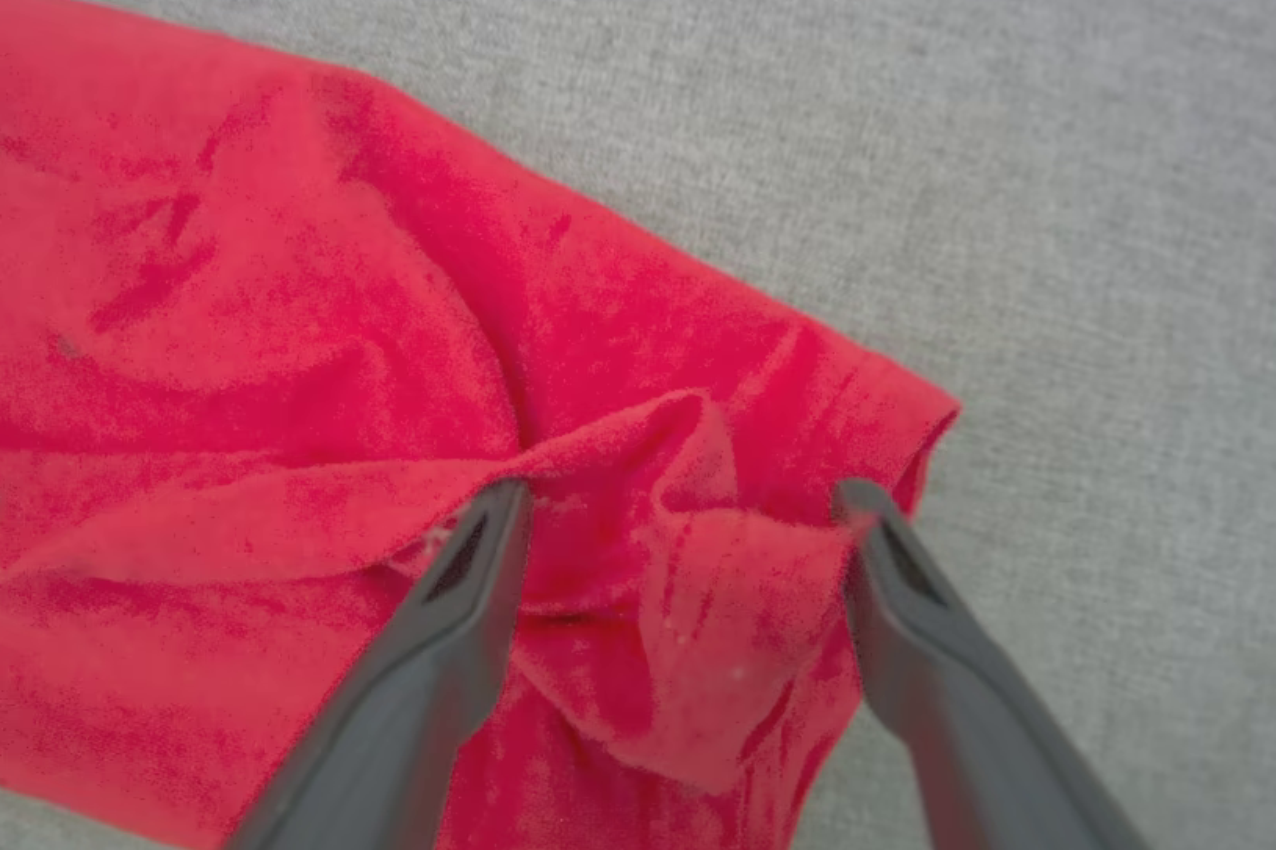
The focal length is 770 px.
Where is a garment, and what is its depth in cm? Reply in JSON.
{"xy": [138, 342], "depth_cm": 13.3}
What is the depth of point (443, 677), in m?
0.08
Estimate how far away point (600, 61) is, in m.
0.15
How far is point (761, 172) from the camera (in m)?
0.15
